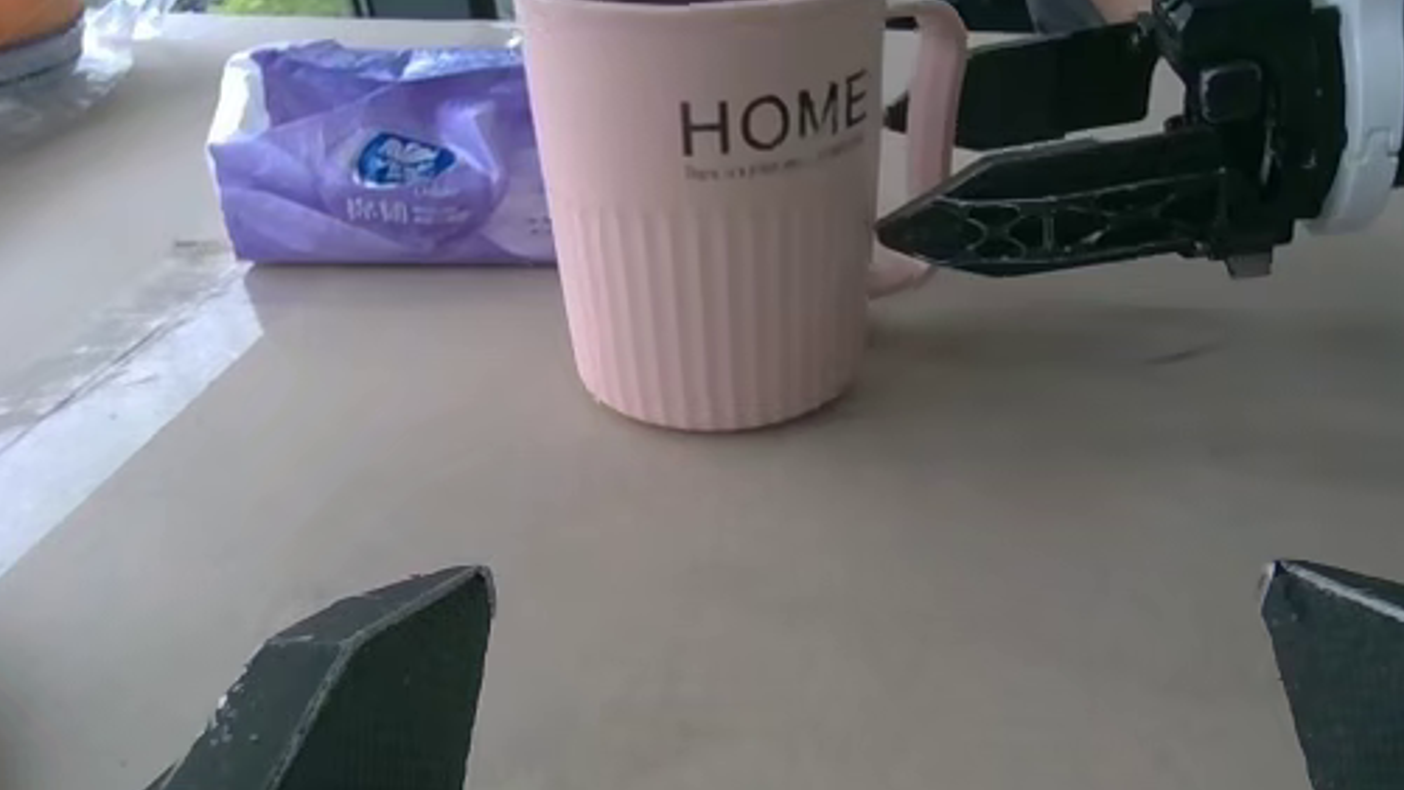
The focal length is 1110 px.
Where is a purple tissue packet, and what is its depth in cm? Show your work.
Location: (351, 155)
Edge pixels: (381, 51), (381, 261)
Size in the image = 261 - 51 = 210 px
Physical size ≈ 6.5 cm
Depth = focal length * physical size / size in the image = 1110 * 6.5 / 210 = 34.4 cm
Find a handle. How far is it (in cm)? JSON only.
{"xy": [926, 152], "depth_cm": 28.4}
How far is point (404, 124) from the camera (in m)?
0.33
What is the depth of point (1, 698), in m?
0.21
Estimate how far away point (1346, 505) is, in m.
0.24
